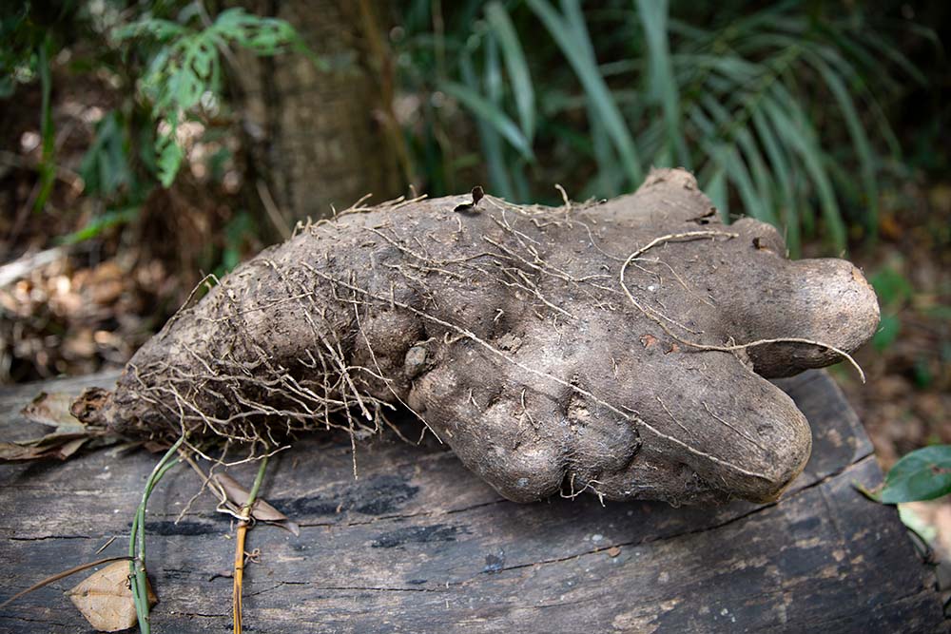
the point at [455, 218] depth (m): 0.46
the point at [208, 349] distance to camera (m): 0.47
the fallen leaf at pixel [259, 504] depth from viewpoint (m): 0.47
the large tuber at pixel [518, 341] depth estimate (m): 0.44
depth reading for the point at [672, 290] (m): 0.44
Euclidean distance the large tuber at pixel [518, 341] to the fallen leaf at pixel [259, 504] (m): 0.16
the point at [64, 531] distance to camera (m): 0.47
